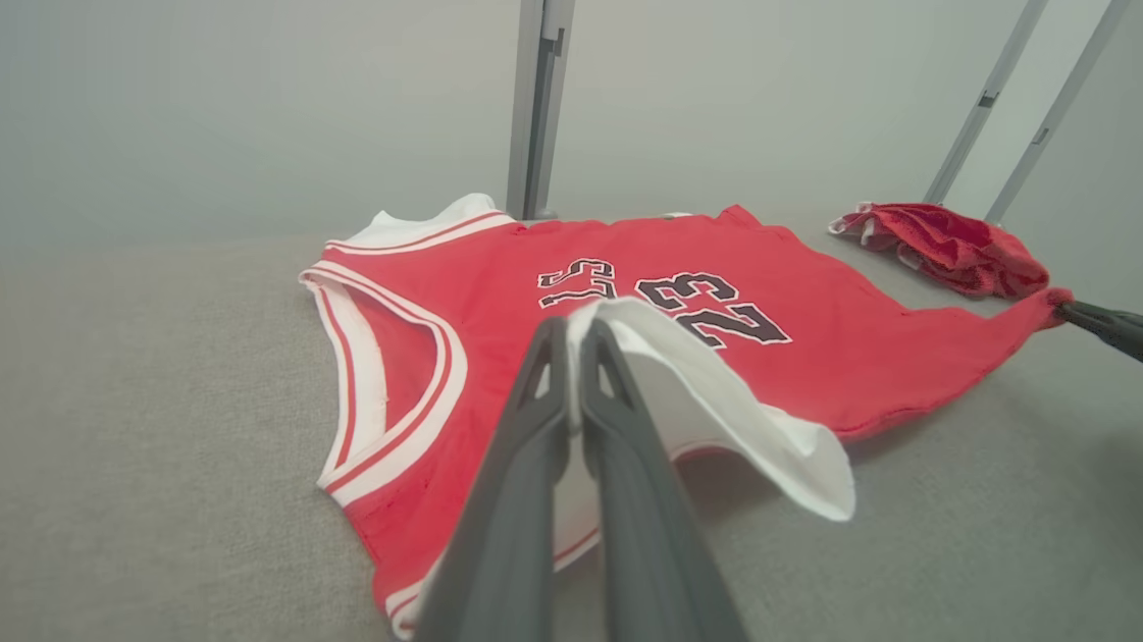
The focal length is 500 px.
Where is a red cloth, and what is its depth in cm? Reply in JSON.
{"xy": [946, 243], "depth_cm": 44.1}
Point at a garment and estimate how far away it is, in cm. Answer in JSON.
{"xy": [439, 288], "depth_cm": 33.1}
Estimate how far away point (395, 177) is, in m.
0.666
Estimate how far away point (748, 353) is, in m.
0.314
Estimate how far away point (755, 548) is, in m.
0.212
